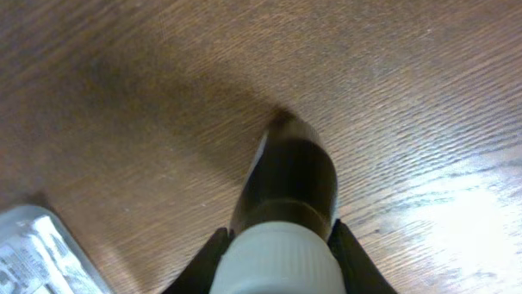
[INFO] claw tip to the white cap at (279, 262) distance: 0.03 m.
